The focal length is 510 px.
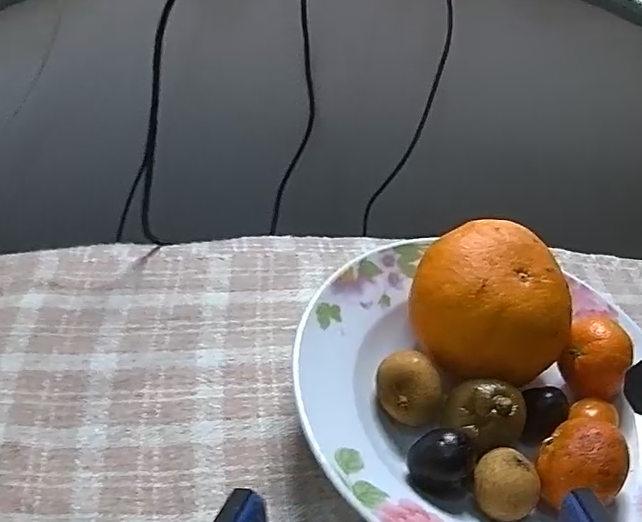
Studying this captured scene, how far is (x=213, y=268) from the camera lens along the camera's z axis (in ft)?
0.861

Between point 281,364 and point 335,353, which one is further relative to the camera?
point 281,364

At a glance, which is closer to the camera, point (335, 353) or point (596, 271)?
point (335, 353)

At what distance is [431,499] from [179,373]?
0.116 metres

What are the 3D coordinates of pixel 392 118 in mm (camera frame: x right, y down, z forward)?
(53, -116, 396)

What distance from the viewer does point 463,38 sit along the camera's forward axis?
35.5cm

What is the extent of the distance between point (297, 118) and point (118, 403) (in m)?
0.265

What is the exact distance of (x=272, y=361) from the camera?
0.715 ft

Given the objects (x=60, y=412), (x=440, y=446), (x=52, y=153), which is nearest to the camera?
(x=440, y=446)

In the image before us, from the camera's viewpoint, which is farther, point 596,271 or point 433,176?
point 433,176

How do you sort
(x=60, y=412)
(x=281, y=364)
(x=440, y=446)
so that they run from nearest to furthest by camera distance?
(x=440, y=446), (x=60, y=412), (x=281, y=364)

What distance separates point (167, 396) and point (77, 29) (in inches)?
11.07

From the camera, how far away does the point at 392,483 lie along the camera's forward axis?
0.155 metres

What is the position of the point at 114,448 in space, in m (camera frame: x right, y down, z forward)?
(-0.083, 0.067, 0.175)

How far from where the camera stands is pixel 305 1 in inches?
12.77

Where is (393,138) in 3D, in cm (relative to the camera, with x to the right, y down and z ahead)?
(5.6, -10.2, 40.6)

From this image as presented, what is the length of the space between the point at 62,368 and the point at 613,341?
0.243 m

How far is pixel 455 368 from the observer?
0.624ft

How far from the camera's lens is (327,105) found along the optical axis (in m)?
0.383

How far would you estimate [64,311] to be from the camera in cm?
22.7

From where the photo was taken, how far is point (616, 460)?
0.144 m

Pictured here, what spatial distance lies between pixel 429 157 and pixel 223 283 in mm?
237

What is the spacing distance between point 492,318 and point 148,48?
306mm
